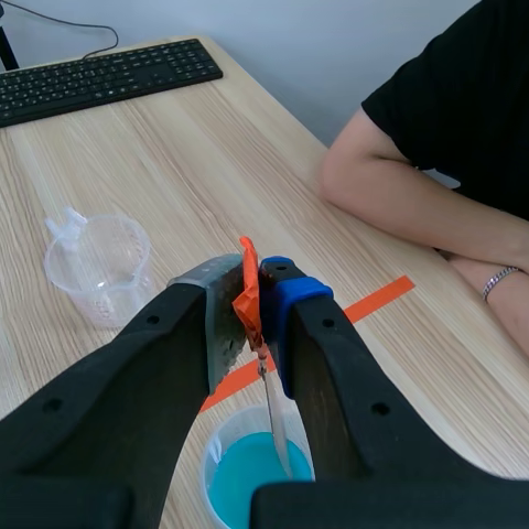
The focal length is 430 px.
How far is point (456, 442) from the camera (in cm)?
40.9
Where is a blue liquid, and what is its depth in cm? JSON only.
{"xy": [250, 465], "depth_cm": 36.4}
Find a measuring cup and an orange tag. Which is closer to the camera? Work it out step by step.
Measuring cup: at (96, 259), depth ≈ 45.5 cm
Orange tag: at (246, 305), depth ≈ 11.1 cm
Compare the depths: 11.1 < 45.5
Closer: orange tag
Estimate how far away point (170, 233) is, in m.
0.53
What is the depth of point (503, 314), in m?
0.49
